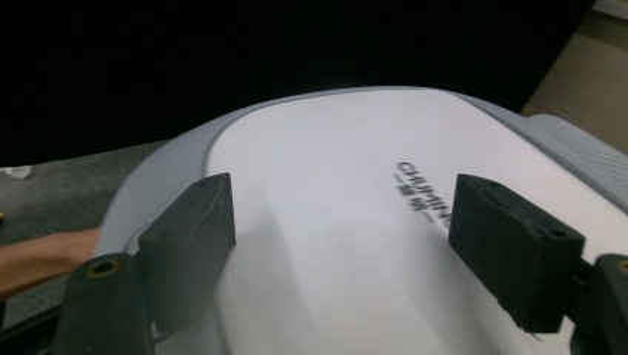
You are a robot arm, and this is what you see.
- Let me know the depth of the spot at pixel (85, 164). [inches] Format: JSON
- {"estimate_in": 57.1}
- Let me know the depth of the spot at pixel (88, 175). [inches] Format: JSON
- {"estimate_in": 55.4}
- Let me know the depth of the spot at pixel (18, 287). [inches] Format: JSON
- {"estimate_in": 11.8}
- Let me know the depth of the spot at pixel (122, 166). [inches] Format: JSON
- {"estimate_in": 57.3}
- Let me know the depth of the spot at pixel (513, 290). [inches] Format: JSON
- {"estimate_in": 2.9}
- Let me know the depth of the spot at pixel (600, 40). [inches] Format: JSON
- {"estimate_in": 50.3}
